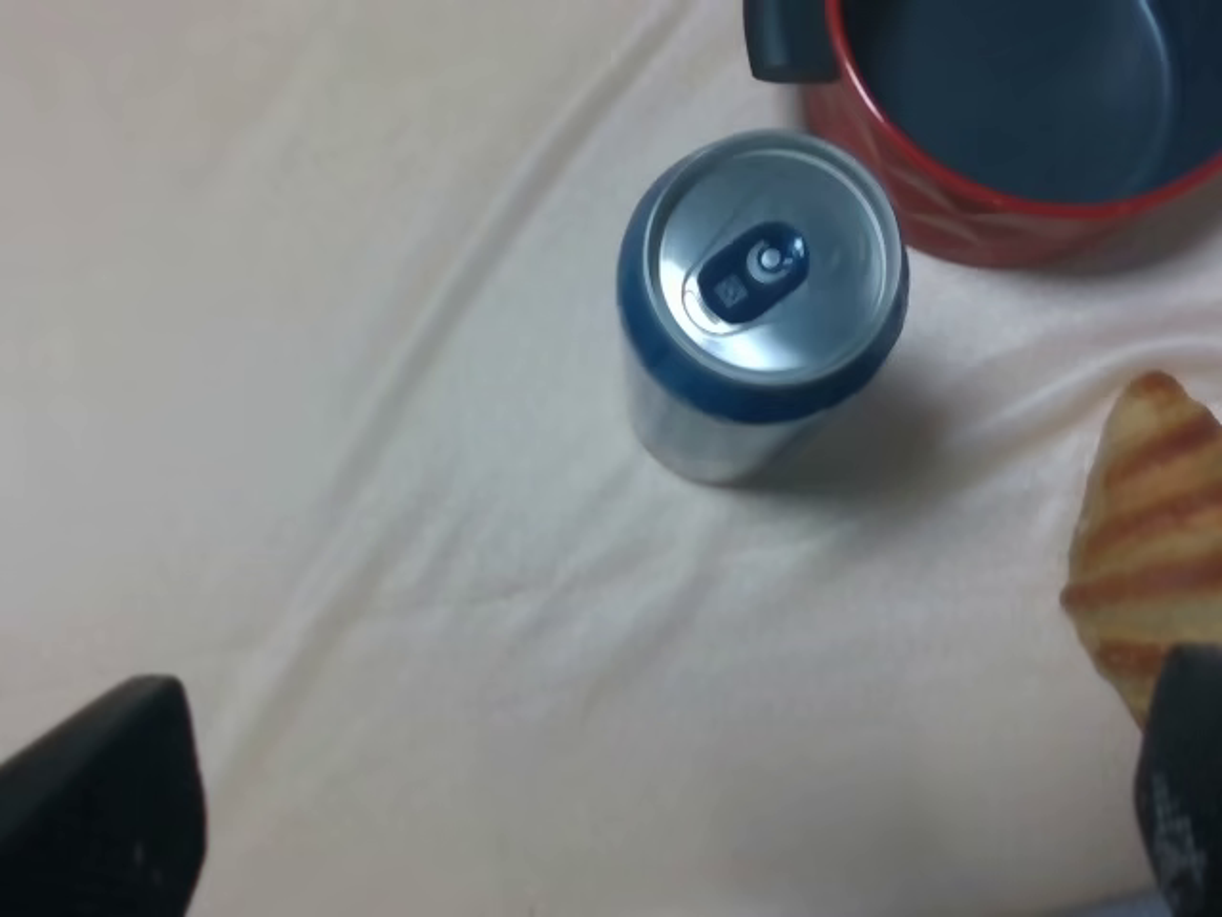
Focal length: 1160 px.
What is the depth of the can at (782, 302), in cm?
24.7
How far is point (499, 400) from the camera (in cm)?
41.0
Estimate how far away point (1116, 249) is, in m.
0.42
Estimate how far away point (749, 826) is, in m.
0.39
